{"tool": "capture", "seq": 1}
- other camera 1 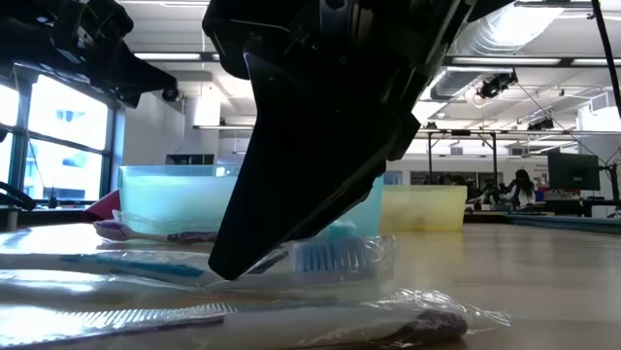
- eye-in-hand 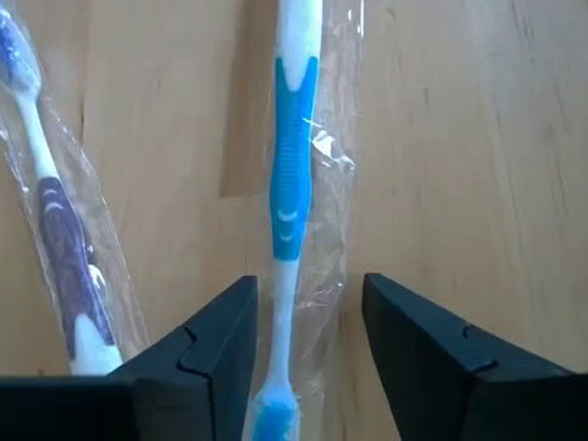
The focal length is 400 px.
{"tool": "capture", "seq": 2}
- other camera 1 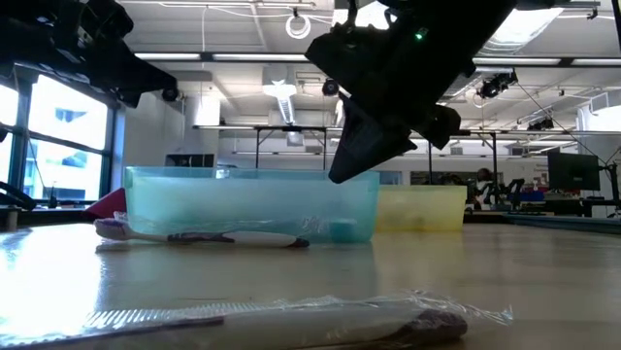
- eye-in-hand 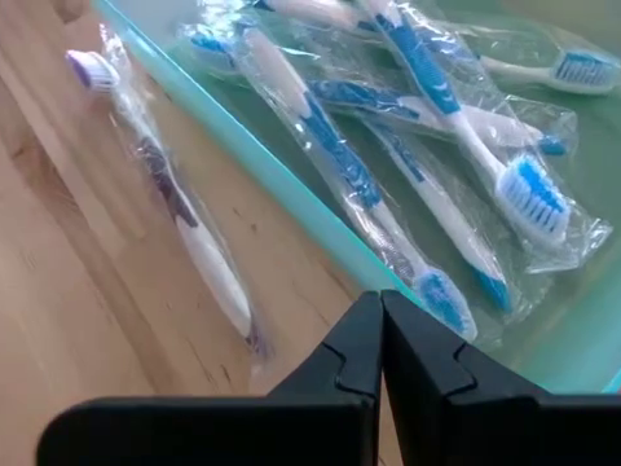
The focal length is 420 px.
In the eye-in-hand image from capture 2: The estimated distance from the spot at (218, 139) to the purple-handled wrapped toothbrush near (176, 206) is 40 mm.
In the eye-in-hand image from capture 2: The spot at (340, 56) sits 207 mm from the camera.
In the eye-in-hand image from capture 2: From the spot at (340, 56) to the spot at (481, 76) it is 69 mm.
